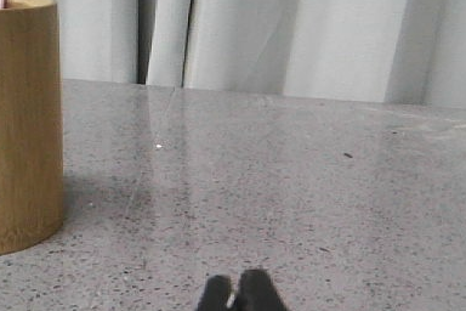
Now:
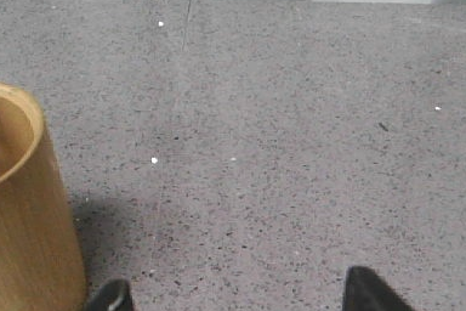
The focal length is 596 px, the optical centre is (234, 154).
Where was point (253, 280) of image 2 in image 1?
[227, 225]
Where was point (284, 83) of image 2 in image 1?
[257, 129]
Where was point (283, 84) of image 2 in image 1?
[256, 130]
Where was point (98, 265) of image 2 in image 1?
[76, 209]
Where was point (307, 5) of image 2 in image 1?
[278, 97]
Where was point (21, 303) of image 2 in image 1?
[6, 164]
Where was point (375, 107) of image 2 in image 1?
[340, 146]
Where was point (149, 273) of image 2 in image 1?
[126, 217]
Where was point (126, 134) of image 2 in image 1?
[110, 145]
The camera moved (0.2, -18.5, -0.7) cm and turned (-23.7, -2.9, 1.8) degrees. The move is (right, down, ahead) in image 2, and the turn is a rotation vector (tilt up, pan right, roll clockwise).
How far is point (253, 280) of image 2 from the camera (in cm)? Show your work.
In image 1: (227, 225)
Lens distortion: small
With the camera's turn undone = (227, 225) rotated by (23.7, 2.9, -1.8) degrees = (256, -28)
Parallax in y = -28 - 280 = -308 px
Pixels from centre = -28 - 154 = -182 px
Depth = (focal length * move down - pixels from centre * move ahead) / parallax = (596 * (-18.5) - (-182) * (-0.7)) / (-308) = (-11026 - 127.4) / (-308) = -11153.4 / (-308) = 36.2 cm
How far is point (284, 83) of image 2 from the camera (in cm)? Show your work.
In image 1: (257, 129)
Lens distortion: small
With the camera's turn undone = (257, 129) rotated by (23.7, 2.9, -1.8) degrees = (287, -140)
Parallax in y = -140 - 83 = -223 px
Pixels from centre = -140 - 154 = -294 px
Depth = (focal length * move down - pixels from centre * move ahead) / parallax = (596 * (-18.5) - (-294) * (-0.7)) / (-223) = (-11026 - 205.8) / (-223) = -11231.8 / (-223) = 50.4 cm
